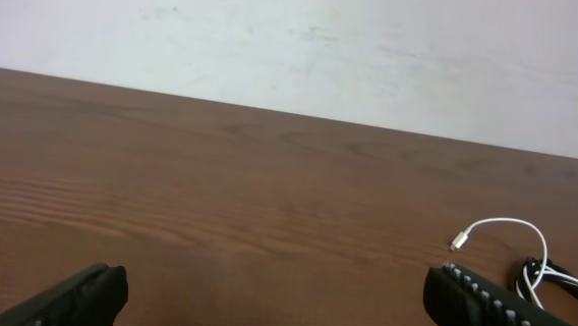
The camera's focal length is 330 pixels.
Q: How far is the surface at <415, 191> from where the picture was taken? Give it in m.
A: 0.460 m
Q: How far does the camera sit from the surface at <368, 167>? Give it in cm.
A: 49.1 cm
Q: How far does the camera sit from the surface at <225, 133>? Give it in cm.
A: 50.0 cm
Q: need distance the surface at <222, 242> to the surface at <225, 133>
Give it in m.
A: 0.222 m
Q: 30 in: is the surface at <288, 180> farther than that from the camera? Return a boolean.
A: false
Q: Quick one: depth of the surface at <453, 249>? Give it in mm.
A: 368 mm
